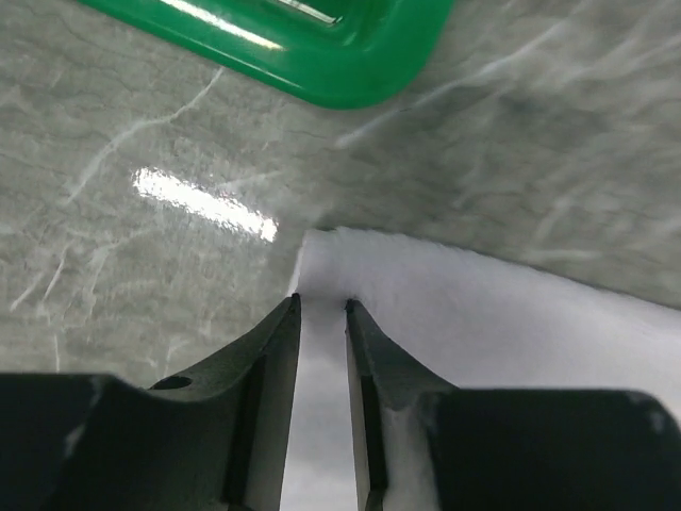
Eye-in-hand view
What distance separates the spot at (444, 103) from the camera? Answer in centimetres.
It's roughly 14.1 centimetres from the lens.
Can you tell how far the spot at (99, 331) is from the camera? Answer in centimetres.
Roughly 17.4 centimetres.
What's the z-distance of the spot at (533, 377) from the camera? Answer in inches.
Depth: 6.7 inches.
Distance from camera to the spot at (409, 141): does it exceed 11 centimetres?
Yes.
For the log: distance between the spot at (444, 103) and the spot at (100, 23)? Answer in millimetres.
I get 115 millimetres.
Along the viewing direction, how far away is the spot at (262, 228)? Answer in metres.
I'd estimate 0.157 metres.
